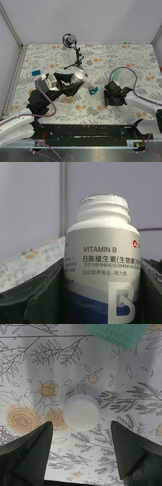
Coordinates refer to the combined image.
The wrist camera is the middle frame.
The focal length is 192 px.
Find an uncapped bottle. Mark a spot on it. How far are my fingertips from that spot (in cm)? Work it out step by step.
Where the fingertips would meet: pixel (101, 263), depth ≈ 14.9 cm
Uncapped bottle: pixel (101, 277), depth ≈ 10.1 cm
Forward = object depth - fingertip depth = 10.1 - 14.9 = -4.8 cm
Right of the fingertips ≈ 0.1 cm
Down from the fingertips ≈ 0.1 cm
Distance = sqrt(forward^2 + right^2 + down^2) = sqrt((-4.8)^2 + 0.1^2 + 0.1^2) = 4.8 cm
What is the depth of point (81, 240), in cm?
10.8
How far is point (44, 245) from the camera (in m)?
0.918
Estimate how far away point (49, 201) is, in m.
0.908
